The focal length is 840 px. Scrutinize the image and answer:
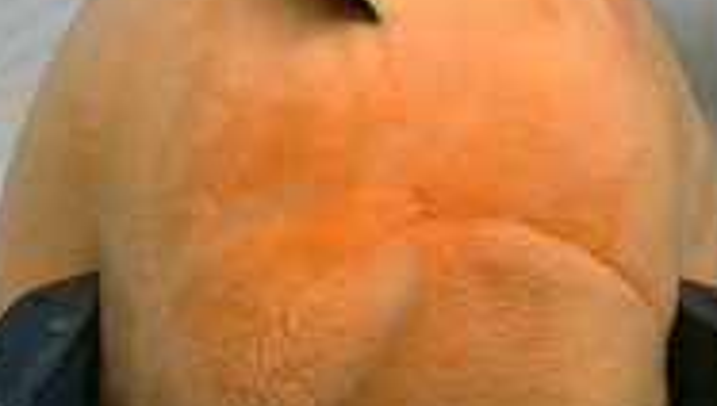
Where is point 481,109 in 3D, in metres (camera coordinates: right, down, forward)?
(0.010, -0.008, 0.073)

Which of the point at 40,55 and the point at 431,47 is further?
the point at 40,55

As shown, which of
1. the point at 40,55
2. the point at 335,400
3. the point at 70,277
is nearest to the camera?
the point at 335,400

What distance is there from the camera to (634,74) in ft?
0.274

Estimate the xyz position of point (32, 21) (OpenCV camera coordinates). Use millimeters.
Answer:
(-112, -62, 284)

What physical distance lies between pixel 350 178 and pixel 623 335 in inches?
1.10

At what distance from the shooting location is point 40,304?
80 millimetres

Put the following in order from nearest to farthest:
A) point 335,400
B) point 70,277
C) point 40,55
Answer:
point 335,400 → point 70,277 → point 40,55

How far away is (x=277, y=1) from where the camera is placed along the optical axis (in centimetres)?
7.9

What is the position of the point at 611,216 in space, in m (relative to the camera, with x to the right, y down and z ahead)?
(0.022, 0.001, 0.075)

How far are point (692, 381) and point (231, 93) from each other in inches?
2.04

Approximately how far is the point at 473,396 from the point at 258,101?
0.031 meters

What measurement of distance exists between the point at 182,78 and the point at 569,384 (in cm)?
4.5

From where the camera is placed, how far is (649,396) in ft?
0.259

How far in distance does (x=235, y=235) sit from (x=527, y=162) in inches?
1.00

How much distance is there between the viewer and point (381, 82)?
0.073m

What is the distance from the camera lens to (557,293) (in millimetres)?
71

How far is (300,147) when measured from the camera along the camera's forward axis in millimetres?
71

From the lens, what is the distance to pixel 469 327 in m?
0.068

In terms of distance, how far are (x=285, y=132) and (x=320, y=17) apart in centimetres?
1.2

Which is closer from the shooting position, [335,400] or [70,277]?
[335,400]

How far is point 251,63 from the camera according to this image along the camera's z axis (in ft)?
0.249
